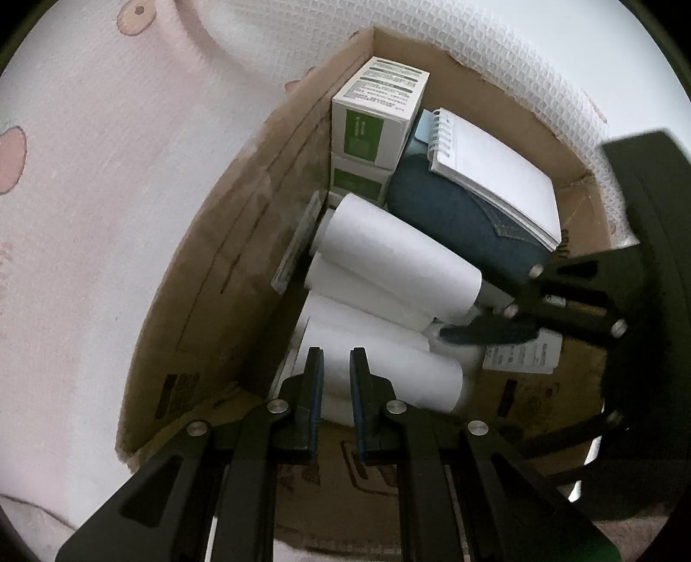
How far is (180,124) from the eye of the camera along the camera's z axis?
235 mm

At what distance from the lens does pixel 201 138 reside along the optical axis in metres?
0.256

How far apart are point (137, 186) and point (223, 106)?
5.90 inches

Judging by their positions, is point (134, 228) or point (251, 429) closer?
point (251, 429)

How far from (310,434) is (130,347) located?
0.255 meters

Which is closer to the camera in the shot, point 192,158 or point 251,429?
point 251,429

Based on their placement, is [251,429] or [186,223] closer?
[251,429]

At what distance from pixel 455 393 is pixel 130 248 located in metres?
0.336

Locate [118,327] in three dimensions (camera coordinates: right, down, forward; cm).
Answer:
(-23.9, 4.2, 20.7)

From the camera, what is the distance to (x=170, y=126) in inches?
8.92

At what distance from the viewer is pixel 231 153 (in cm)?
27.1

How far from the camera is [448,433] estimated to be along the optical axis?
2.74 inches

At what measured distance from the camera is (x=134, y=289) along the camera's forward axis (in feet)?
0.721

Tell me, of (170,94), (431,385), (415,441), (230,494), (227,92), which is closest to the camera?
(230,494)

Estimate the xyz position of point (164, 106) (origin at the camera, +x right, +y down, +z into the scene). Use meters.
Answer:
(-0.211, -0.216, 0.208)

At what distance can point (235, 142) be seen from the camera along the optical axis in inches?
10.75

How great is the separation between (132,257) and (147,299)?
0.052m

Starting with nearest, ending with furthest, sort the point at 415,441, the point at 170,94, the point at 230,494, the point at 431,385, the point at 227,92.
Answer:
the point at 230,494 < the point at 415,441 < the point at 431,385 < the point at 170,94 < the point at 227,92

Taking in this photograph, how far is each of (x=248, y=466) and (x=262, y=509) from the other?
1.4 centimetres

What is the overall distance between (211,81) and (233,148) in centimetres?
11.2

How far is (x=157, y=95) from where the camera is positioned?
19.1 cm

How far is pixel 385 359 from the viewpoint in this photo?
0.506 ft

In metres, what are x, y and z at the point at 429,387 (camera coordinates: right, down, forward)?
(0.056, 0.063, 0.156)
